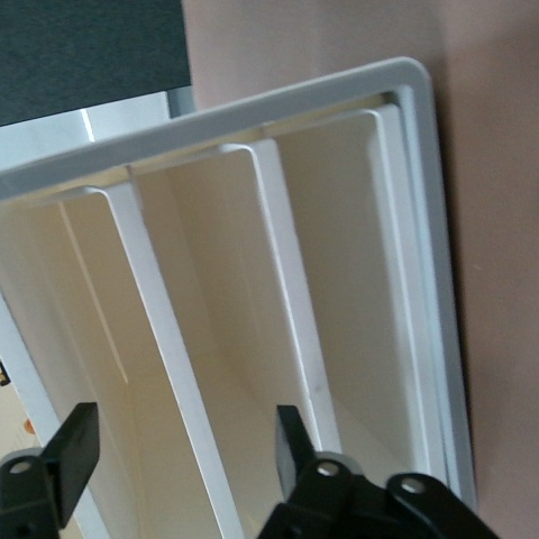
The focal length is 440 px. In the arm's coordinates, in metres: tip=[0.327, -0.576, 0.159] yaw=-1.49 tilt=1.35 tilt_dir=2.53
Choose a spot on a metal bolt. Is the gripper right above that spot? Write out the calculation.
Metal bolt: pixel (412, 485)
Going straight down, the gripper lands at: (530, 308)
Error right in the picture ≈ 0.045 m (measured in the arm's xy plane; from this camera angle, the point appears left of the landing spot)
Error up in the picture ≈ 0.057 m (measured in the arm's xy plane; from this camera angle, the point appears below the landing spot)
Picture right, in the arm's axes = (cos(yaw), sin(yaw)) = (cos(-1.49), sin(-1.49)) = (0.081, -0.997)
Picture up, in the arm's axes = (-sin(yaw), cos(yaw)) = (0.997, 0.081)
Move = error right * picture right + error up * picture up = 0.045 * (0.081, -0.997) + 0.057 * (0.997, 0.081) = (0.060, -0.040) m
New position = tip + move = (0.327, -0.576) + (0.060, -0.040) = (0.387, -0.616) m
Distance to move = sqrt(0.060^2 + (-0.040)^2) = 0.072 m
Lined up (within 0.02 m)? 0.072 >= 0.02, so no
